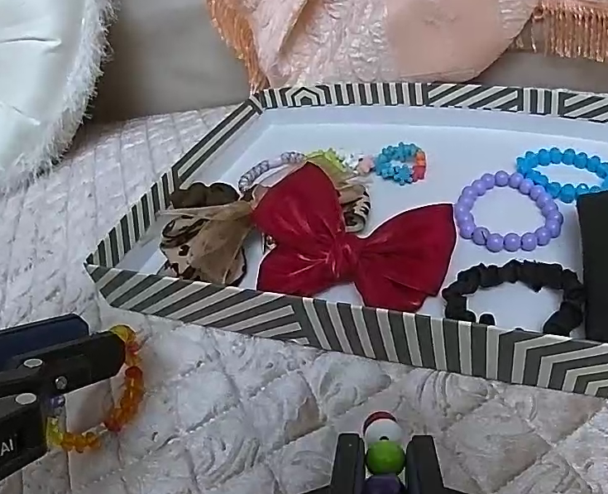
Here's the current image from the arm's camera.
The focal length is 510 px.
Looking at point (446, 267) and point (546, 385), what sits nearer the lens is point (546, 385).
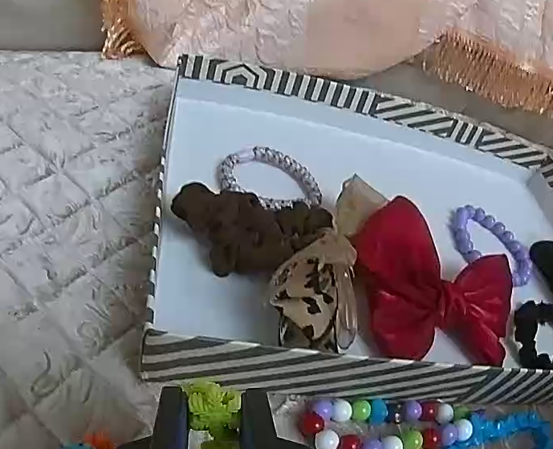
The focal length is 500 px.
Looking at point (66, 151) and point (1, 289), what sits nearer the lens is point (1, 289).
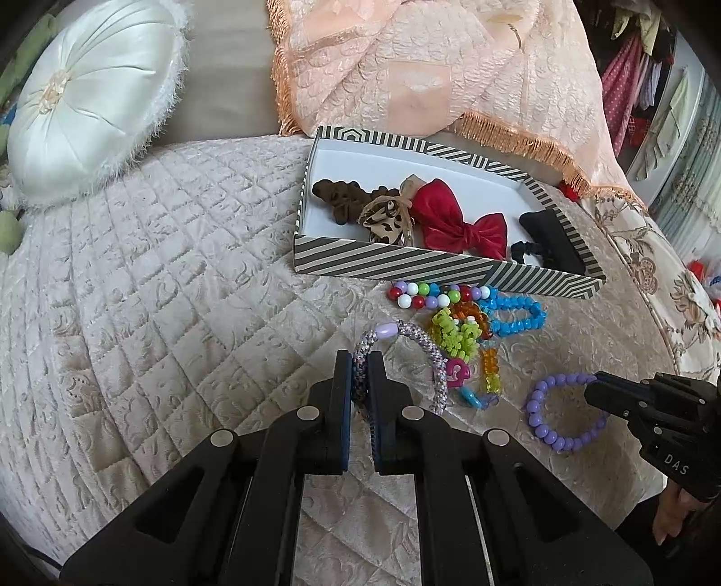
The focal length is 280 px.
Looking at point (290, 249) and point (156, 176), what sits nearer the lens is point (290, 249).
